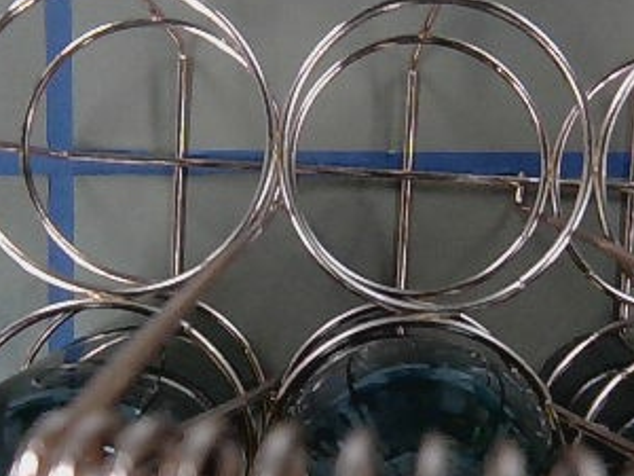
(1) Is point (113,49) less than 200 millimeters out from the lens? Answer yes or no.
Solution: No
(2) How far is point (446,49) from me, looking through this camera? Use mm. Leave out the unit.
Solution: 388
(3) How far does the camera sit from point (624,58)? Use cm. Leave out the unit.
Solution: 38.8
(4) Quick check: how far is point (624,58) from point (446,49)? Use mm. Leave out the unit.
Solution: 70
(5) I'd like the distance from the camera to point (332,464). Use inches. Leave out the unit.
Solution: 8.5
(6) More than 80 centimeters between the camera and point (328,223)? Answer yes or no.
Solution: No
